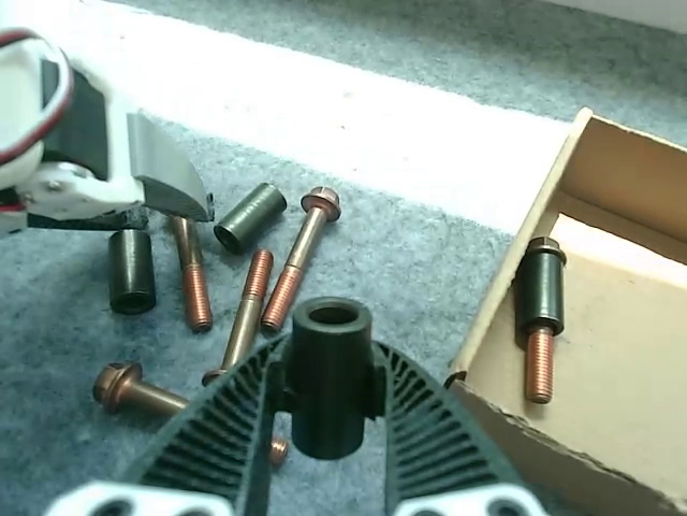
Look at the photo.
Q: If you measured from the camera, how much farther would pixel (x=155, y=274) be than pixel (x=614, y=459)?
A: About 3.5 centimeters
Q: Check the photo: how much farther is pixel (x=470, y=288) than pixel (x=487, y=447)?
A: About 14.2 centimeters
Q: Pixel (x=158, y=390) closer than pixel (x=597, y=196)? Answer yes or no.
A: Yes
Q: Tell me how far into the scene pixel (x=443, y=24) sits, measured from the camera.
A: About 35.8 centimeters
Q: I'm wondering how far pixel (x=487, y=447) is from pixel (x=597, y=196).
A: About 21.0 centimeters
